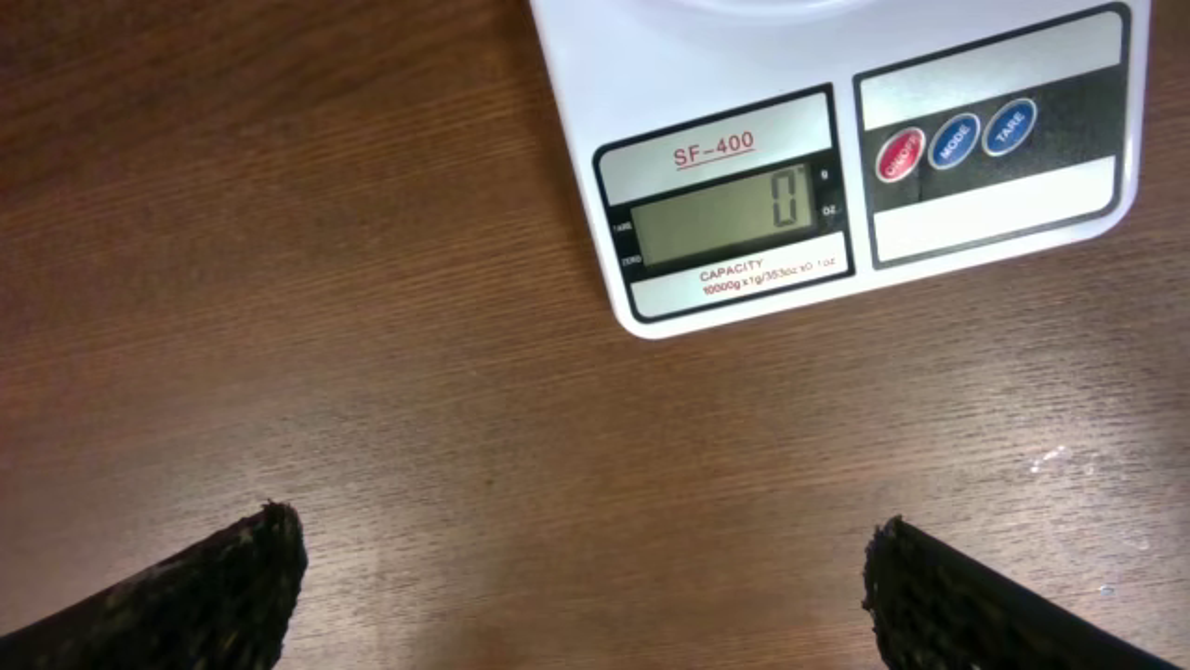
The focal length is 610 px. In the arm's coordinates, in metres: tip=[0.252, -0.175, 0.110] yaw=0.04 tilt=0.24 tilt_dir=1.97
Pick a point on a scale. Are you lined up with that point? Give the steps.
Scale: at (837, 147)
Where the gripper would land: (623, 355)
Gap right in the image ~ 0.061 m
Gap up in the image ~ 0.068 m
Image right, in the arm's axes = (cos(yaw), sin(yaw)) = (cos(0.04), sin(0.04)) = (0.999, 0.040)
Image up, in the arm's axes = (-sin(yaw), cos(yaw)) = (-0.040, 0.999)
Move = gap right * image right + gap up * image up = 0.061 * (0.999, 0.040) + 0.068 * (-0.040, 0.999) = (0.058, 0.070) m
New position = tip + move = (0.252, -0.175) + (0.058, 0.070) = (0.310, -0.105) m
Length of the move = sqrt(0.058**2 + 0.070**2) = 0.091 m
Lined up (within 0.02 m)? 0.091 >= 0.02, so no
